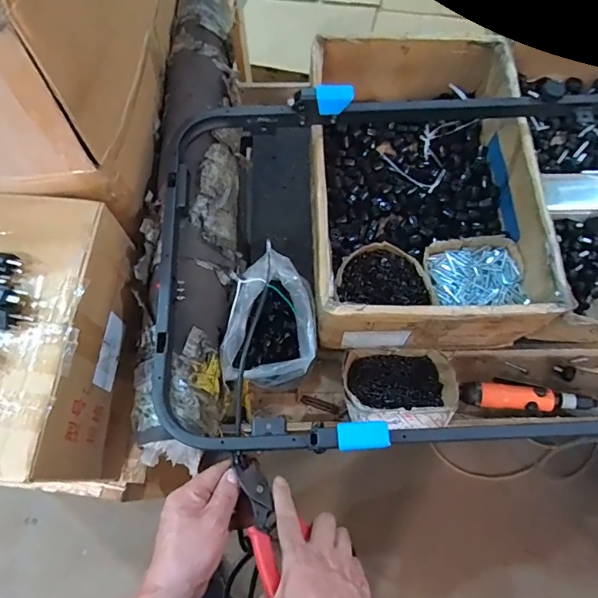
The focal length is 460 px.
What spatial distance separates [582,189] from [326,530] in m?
0.74

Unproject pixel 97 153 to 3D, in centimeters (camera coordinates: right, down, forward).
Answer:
(-24.9, -18.0, 57.1)

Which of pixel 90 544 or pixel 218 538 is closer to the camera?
pixel 218 538

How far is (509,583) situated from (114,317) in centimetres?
129.1

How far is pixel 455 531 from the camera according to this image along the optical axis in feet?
4.32

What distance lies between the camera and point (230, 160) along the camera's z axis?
72.9 centimetres

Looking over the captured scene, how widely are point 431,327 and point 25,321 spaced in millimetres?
528

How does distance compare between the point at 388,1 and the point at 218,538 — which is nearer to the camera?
the point at 218,538

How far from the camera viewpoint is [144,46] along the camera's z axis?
0.66m

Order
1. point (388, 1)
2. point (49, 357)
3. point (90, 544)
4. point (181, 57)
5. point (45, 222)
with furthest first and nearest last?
point (388, 1) > point (90, 544) > point (181, 57) > point (45, 222) > point (49, 357)

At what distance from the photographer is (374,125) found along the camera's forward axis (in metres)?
0.91

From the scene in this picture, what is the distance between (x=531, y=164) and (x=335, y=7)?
154.6 centimetres

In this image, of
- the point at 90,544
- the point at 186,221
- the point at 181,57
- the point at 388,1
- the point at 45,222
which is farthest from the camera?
the point at 388,1

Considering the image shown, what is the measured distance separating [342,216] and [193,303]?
1.207ft

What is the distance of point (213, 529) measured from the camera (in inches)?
17.96

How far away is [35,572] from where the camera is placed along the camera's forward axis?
1262mm

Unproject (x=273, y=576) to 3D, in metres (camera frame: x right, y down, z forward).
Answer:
(-0.025, 0.269, 0.446)

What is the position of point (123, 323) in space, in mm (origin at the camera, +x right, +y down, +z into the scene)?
(-256, 36, 674)

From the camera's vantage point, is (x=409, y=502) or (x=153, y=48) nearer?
(x=153, y=48)

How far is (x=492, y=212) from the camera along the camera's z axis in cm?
84.9

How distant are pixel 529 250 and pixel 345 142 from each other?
38.8 cm

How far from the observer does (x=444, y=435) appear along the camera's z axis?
522mm

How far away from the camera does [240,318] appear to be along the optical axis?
0.65 m
